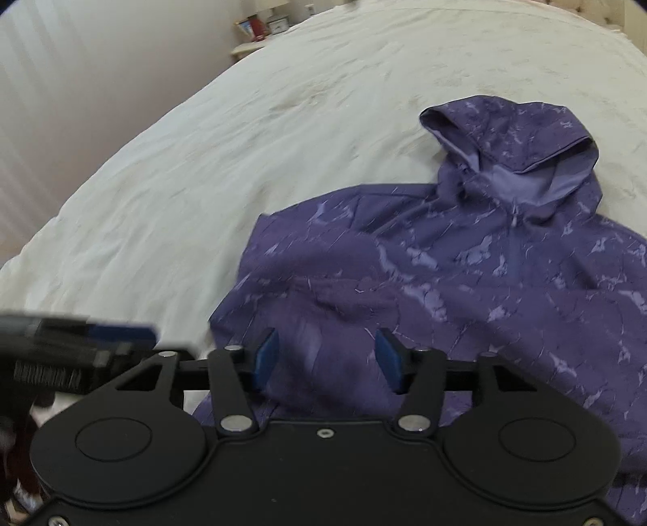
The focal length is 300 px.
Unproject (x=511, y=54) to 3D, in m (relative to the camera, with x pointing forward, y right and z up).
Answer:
(0.458, 0.420, 0.502)

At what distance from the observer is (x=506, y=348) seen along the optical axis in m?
0.187

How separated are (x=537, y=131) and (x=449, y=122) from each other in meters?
0.120

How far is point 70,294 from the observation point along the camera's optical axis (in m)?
0.315

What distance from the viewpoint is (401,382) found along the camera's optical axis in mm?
92

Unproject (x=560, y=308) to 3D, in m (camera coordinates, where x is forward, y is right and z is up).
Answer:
(0.194, 0.191, -0.029)

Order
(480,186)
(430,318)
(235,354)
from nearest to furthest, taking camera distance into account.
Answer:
1. (235,354)
2. (430,318)
3. (480,186)

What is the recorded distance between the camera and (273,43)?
779 mm

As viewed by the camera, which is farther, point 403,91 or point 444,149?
point 403,91

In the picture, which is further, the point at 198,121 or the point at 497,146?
the point at 198,121

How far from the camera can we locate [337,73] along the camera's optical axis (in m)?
0.504

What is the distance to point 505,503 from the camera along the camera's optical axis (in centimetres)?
3.3

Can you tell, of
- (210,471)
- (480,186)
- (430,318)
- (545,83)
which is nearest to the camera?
(210,471)

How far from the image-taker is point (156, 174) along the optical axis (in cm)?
42.8

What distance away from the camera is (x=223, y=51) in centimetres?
119.5

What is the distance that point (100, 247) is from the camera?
0.356 meters

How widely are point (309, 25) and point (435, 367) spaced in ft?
3.962

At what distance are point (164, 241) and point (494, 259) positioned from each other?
35.8 centimetres

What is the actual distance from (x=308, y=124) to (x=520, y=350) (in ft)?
1.282

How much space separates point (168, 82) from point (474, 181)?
58.80 inches

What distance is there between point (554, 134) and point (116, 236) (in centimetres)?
60.1

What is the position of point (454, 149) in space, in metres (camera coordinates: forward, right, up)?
(0.298, 0.141, 0.138)

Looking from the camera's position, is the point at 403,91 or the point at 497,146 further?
the point at 403,91
